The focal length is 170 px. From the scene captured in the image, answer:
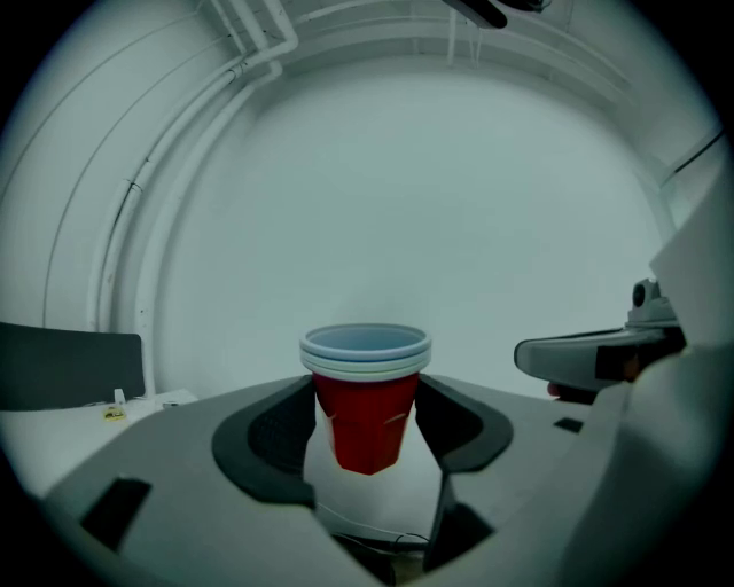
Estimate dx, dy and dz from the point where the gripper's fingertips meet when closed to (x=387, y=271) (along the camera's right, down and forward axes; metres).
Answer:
(0.043, -0.116, 0.377)

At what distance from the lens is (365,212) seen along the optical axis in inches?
20.84

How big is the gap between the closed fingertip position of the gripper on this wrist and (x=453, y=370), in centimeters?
40.2

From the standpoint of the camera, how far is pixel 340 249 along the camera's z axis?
1.713 feet

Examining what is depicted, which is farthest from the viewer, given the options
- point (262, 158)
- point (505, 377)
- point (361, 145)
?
point (262, 158)

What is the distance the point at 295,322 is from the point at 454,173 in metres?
0.738

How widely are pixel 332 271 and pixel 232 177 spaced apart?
898mm

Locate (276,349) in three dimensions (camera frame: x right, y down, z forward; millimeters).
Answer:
(-297, 181, 506)

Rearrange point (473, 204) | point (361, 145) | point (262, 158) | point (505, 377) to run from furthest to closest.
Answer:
point (262, 158), point (361, 145), point (473, 204), point (505, 377)

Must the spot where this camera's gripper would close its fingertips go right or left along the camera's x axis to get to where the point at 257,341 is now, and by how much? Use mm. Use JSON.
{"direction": "left", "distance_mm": 390}

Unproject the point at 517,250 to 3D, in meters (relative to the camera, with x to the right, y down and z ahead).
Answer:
(0.459, -0.132, 0.431)

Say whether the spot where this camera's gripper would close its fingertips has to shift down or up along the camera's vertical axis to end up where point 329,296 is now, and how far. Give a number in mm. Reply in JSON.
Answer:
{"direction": "up", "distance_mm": 44}

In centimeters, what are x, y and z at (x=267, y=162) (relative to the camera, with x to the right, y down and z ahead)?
(-50.8, -65.8, 67.2)

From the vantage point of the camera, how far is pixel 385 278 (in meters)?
0.484

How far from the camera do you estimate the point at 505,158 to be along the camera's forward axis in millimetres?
481

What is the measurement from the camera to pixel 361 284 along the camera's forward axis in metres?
0.492

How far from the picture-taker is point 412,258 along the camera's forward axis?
0.480m

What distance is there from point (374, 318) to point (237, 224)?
721 mm

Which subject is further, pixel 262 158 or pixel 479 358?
pixel 262 158

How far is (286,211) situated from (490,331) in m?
0.791

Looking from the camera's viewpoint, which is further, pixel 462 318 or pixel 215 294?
pixel 215 294

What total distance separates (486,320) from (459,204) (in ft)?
1.201

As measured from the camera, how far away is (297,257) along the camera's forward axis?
0.544 metres

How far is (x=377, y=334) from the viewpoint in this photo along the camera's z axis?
0.104 metres

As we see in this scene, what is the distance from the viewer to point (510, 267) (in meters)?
0.428

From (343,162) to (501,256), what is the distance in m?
0.660

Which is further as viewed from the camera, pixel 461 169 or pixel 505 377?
pixel 461 169
